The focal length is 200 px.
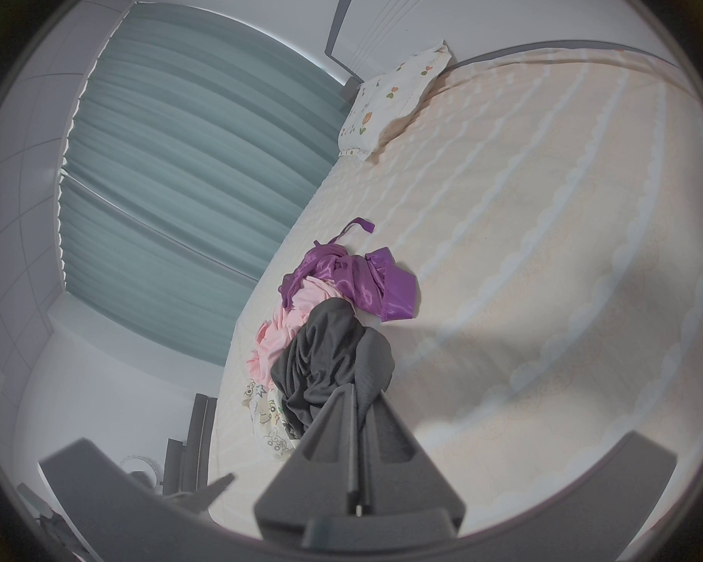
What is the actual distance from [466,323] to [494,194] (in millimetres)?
152

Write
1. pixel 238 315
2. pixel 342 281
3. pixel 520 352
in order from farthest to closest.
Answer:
pixel 238 315
pixel 342 281
pixel 520 352

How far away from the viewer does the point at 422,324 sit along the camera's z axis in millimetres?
201

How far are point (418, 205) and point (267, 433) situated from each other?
1.353ft

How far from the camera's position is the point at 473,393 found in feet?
0.427

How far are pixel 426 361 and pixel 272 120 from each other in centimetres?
162.0

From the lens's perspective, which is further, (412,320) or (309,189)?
(309,189)

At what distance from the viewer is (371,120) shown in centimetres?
49.8

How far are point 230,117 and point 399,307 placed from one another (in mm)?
1646

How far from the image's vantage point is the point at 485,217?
18.6cm

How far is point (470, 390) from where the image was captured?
0.437 feet

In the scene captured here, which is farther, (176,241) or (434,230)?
(176,241)

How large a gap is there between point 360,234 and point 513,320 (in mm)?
317

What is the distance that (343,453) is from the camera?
4.9 cm

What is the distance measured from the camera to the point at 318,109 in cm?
112.6

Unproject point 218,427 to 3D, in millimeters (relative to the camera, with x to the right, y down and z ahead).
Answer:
(-702, 767, 764)

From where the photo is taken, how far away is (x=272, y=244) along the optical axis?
1.607 meters

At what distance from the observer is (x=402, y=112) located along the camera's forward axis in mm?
441

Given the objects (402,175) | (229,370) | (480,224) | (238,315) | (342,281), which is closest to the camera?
(480,224)

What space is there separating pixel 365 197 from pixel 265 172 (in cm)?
121.1

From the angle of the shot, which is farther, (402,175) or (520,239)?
(402,175)

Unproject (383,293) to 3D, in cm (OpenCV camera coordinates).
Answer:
(4.0, 1.5, 24.7)

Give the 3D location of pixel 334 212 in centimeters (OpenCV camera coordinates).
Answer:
(-5.5, -21.9, 61.4)
